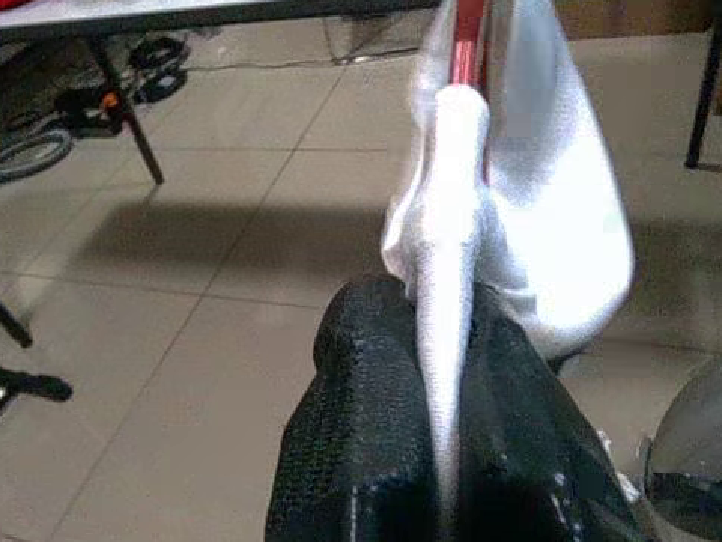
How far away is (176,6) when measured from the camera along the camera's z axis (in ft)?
1.914

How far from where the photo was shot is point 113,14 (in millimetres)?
604

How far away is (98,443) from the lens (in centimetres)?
110.1

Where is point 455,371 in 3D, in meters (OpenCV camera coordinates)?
(0.011, 0.011, 0.069)

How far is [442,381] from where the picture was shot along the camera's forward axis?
6.8 centimetres

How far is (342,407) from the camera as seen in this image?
0.062 m

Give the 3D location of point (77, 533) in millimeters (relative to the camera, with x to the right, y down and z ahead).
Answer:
(-459, 424, 992)

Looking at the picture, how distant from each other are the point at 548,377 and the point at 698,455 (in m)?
0.486

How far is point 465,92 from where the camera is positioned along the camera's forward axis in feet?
0.282

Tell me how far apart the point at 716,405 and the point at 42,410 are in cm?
115.5

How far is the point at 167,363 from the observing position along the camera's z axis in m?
1.201

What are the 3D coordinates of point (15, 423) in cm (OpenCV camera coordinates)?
(-66.1, 29.2, 117.0)

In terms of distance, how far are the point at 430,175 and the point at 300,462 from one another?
0.134 ft

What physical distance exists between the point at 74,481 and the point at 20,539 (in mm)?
112

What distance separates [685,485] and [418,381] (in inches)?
20.76

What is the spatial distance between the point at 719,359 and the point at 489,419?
1.601 ft

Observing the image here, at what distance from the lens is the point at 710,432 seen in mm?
452

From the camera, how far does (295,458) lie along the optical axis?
0.206ft
